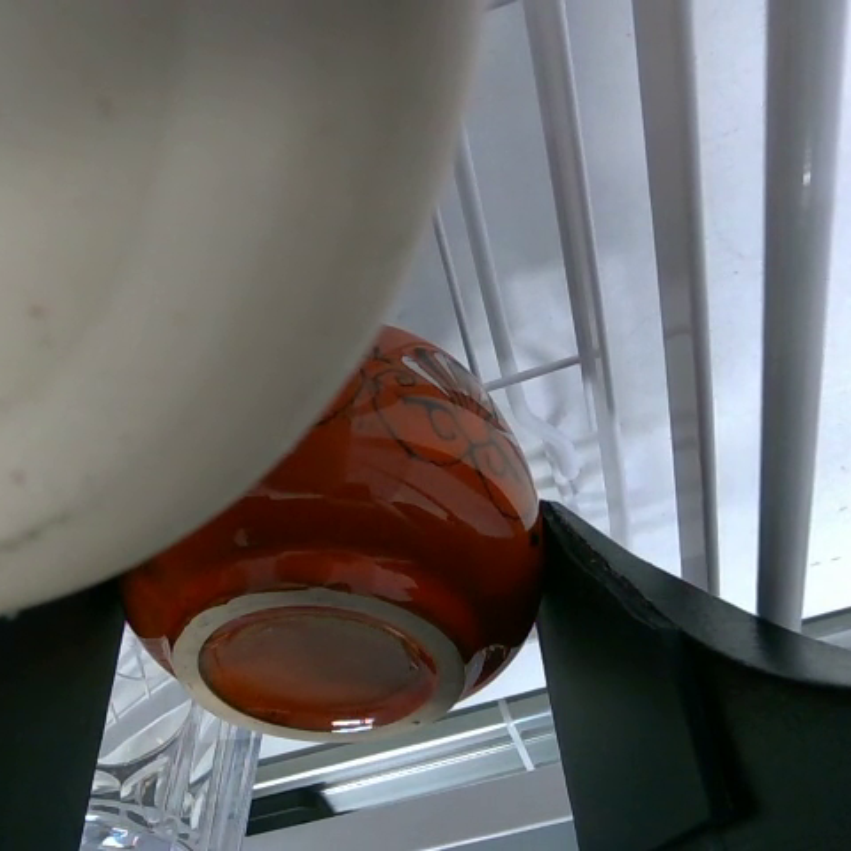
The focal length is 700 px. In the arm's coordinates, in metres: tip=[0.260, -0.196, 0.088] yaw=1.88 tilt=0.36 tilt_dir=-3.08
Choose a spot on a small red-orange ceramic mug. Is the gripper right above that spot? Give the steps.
Small red-orange ceramic mug: pixel (359, 594)
Spot straight below the gripper: (338, 512)
Offset right in the picture ≈ 0.001 m
Offset up in the picture ≈ 0.016 m (measured in the arm's xy plane; from this camera angle, the point appears below the landing spot)
Picture right, in the arm's axes = (cos(yaw), sin(yaw)) = (cos(1.88), sin(1.88)) = (-0.304, 0.953)
Picture up, in the arm's axes = (-sin(yaw), cos(yaw)) = (-0.953, -0.304)
Move = offset right · picture right + offset up · picture up = 0.001 · (-0.304, 0.953) + 0.016 · (-0.953, -0.304) = (-0.016, -0.004) m
New position = tip + move = (0.260, -0.196) + (-0.016, -0.004) = (0.244, -0.200) m
Length of the move = √((-0.016)² + (-0.004)²) = 0.016 m
Lined up (within 0.02 m)? 0.016 < 0.02, so yes
